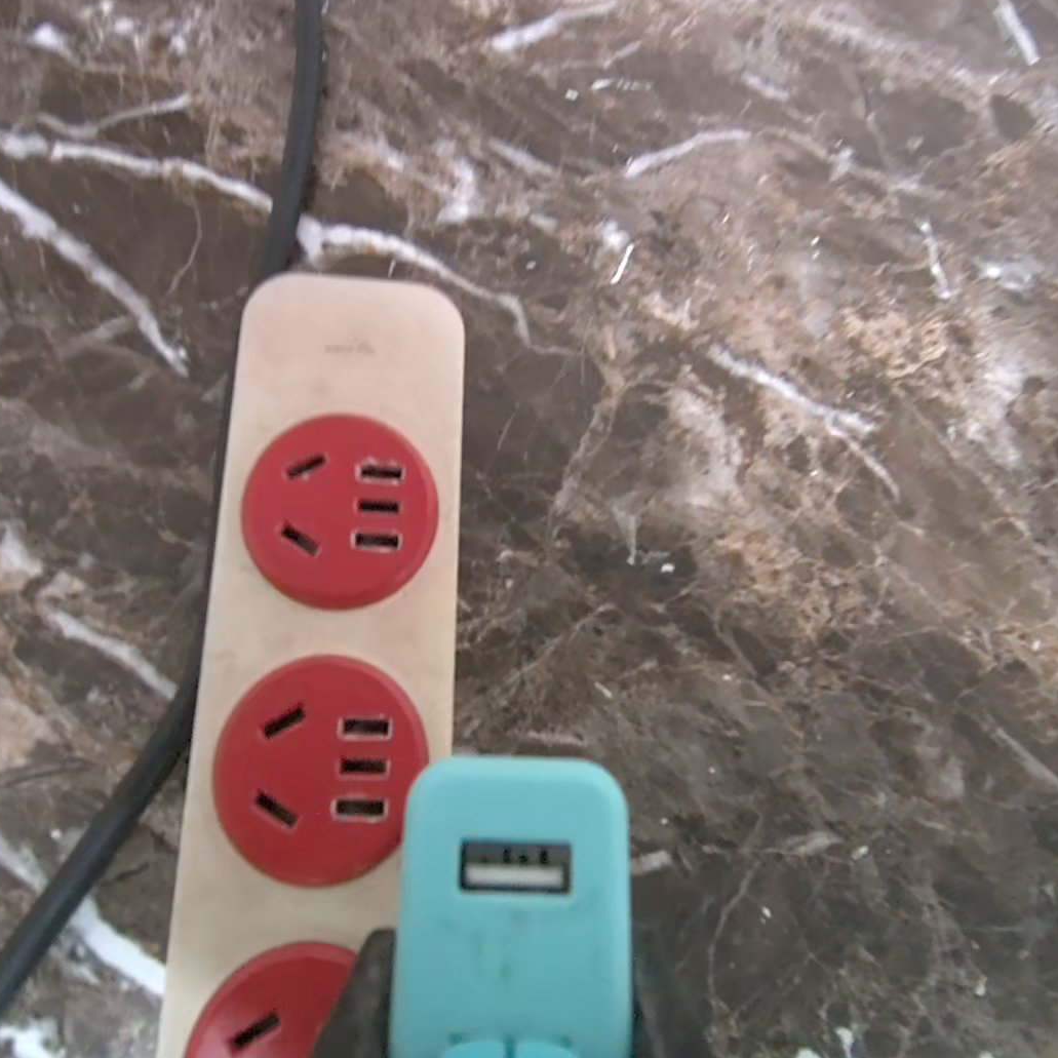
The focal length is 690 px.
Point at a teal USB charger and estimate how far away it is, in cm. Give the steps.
Pixel: (514, 936)
Edges: (394, 973), (630, 973)
Size in pixels = 630 - 394 = 236 px
Physical size ≈ 2.5 cm
Distance = focal length * physical size / size in pixels = 690 * 2.5 / 236 = 7.3 cm
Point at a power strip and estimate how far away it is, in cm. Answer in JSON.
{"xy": [337, 534], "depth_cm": 13.0}
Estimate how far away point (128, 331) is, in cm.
16.7
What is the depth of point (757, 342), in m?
0.186
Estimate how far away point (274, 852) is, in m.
0.117
